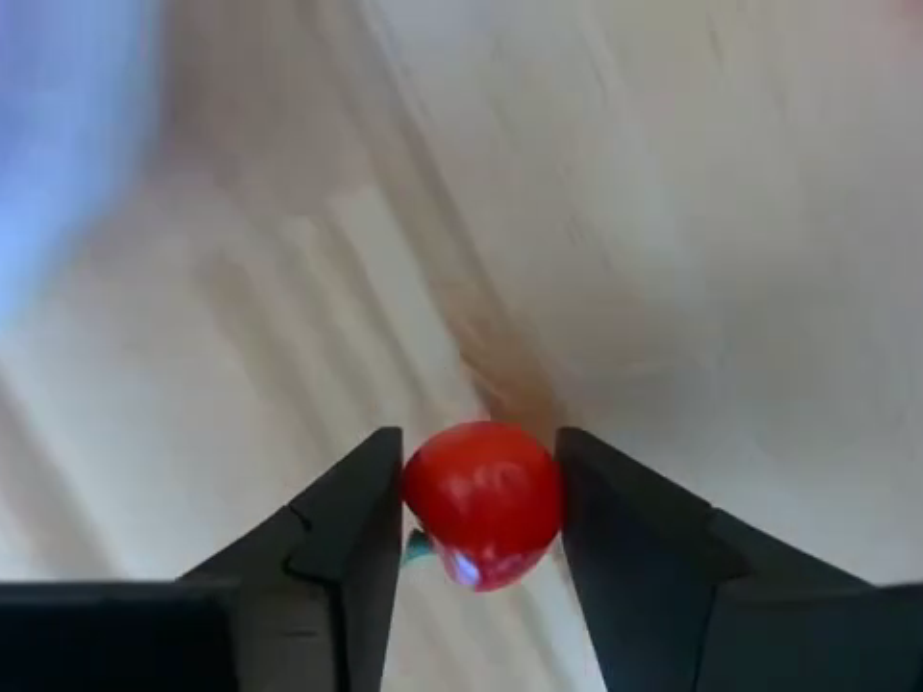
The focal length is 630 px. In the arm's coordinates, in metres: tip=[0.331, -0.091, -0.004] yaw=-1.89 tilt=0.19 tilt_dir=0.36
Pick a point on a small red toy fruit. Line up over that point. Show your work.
Small red toy fruit: at (483, 504)
Spot straight below the gripper: (490, 460)
Error right in the picture ≈ 0.000 m
Error up in the picture ≈ 0.001 m
Picture right, in the arm's axes = (cos(yaw), sin(yaw)) = (cos(-1.89), sin(-1.89)) = (-0.314, -0.949)
Picture up, in the arm's axes = (-sin(yaw), cos(yaw)) = (0.949, -0.314)
Move = error right × picture right + error up × picture up = 0.000 × (-0.314, -0.949) + 0.001 × (0.949, -0.314) = (0.001, 0.000) m
New position = tip + move = (0.331, -0.091) + (0.001, 0.000) = (0.332, -0.091) m
Distance to move = √(0.001² + 0.000²) = 0.001 m
Lined up already (within 0.02 m)? 0.001 < 0.02, so yes
